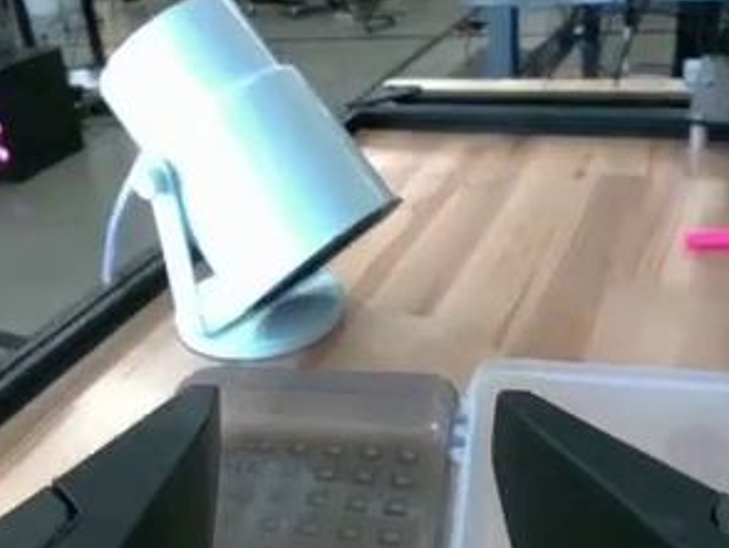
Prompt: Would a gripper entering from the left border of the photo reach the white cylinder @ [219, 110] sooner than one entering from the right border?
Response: yes

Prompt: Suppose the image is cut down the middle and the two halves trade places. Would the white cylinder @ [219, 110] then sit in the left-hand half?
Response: no

